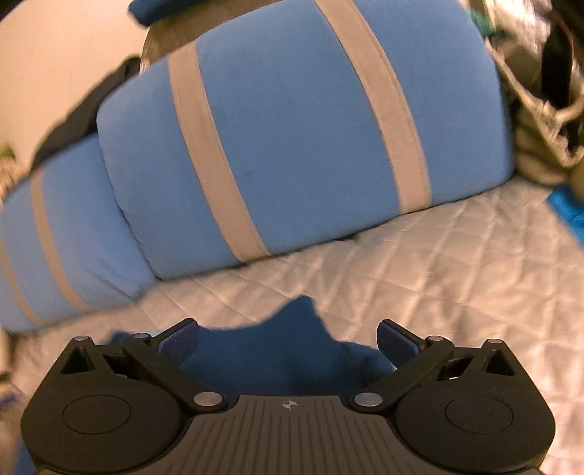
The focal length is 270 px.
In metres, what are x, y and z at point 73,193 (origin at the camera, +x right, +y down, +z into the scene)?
(-0.361, -0.105, 0.346)

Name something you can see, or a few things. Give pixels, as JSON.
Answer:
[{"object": "bright blue cloth", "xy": [569, 212]}]

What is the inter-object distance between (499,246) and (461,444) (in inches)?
10.39

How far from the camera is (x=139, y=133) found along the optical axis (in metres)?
0.299

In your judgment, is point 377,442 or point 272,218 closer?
point 377,442

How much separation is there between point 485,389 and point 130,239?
45.0 centimetres

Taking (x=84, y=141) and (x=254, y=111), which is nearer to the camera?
(x=254, y=111)

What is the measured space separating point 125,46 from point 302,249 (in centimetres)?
67.8

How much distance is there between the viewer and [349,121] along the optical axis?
266 mm

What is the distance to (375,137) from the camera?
27.0 cm

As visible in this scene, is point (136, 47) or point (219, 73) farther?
point (136, 47)

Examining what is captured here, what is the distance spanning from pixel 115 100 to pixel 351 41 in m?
0.331

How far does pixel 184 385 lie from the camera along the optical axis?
62 millimetres

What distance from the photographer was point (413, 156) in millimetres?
274

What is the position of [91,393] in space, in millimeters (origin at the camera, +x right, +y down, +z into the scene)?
(-48, 33, 47)

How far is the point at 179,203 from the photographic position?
327 millimetres

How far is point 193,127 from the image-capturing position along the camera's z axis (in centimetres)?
28.7

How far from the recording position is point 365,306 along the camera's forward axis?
0.248m
